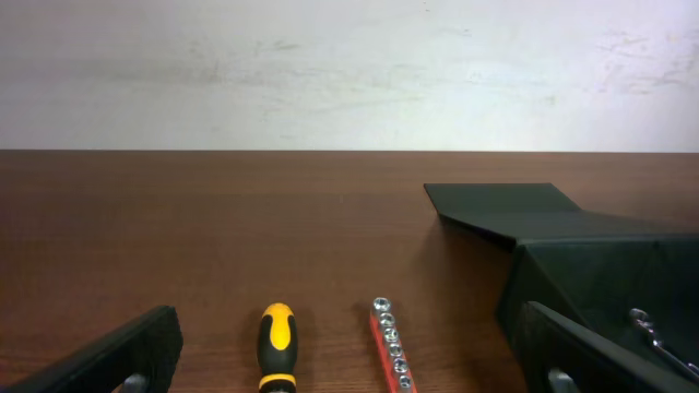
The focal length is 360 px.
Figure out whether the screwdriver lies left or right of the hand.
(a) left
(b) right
a
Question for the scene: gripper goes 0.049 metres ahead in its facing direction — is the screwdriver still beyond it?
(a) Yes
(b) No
a
